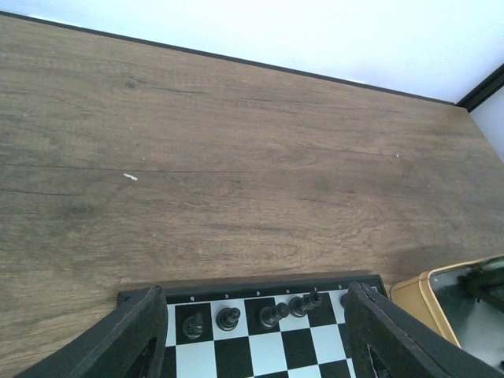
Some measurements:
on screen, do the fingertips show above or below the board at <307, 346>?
In the photo, the fingertips are above the board at <307, 346>.

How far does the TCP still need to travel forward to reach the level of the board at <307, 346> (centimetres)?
About 12.7 cm, forward only.

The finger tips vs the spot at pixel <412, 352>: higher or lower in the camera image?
The finger tips are higher in the camera image.

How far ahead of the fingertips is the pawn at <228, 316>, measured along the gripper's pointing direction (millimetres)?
Approximately 114 mm.

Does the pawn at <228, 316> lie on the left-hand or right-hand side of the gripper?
It's left for the pawn at <228, 316>.

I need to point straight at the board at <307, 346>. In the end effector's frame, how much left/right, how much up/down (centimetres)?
Shift 4.8 cm to the right and 18.0 cm down.

